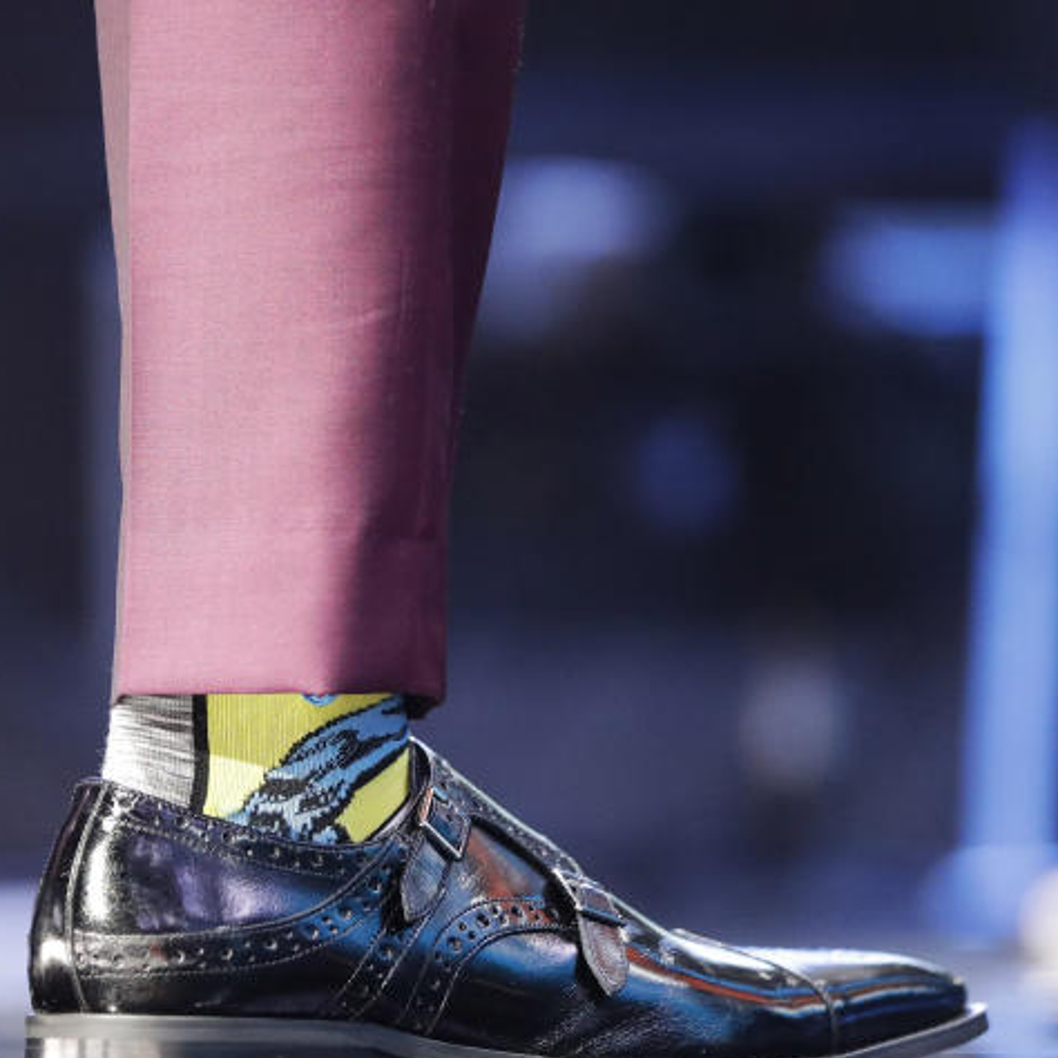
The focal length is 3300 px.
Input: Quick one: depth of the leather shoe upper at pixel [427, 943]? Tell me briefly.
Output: Estimated at 1049 mm.
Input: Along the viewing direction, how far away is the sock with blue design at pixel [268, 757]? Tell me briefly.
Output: Estimated at 1045 mm.
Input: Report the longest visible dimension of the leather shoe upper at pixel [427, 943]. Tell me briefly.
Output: close to 293 mm
